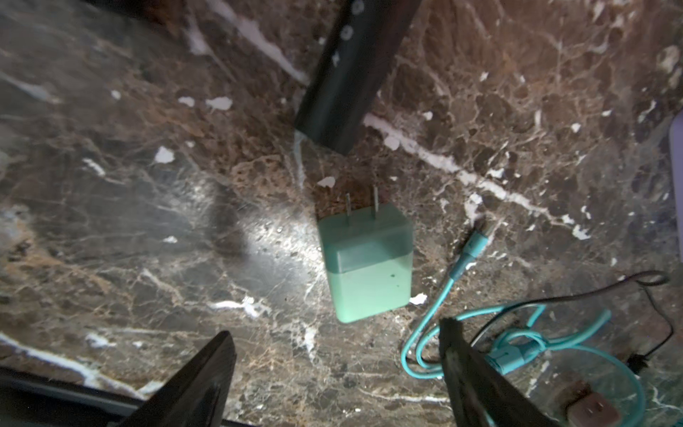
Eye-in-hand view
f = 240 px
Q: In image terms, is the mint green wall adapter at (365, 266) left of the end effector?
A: no
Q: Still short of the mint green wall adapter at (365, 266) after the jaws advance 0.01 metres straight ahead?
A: yes
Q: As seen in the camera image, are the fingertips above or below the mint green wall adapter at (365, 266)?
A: below
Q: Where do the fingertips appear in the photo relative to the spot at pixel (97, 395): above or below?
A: above
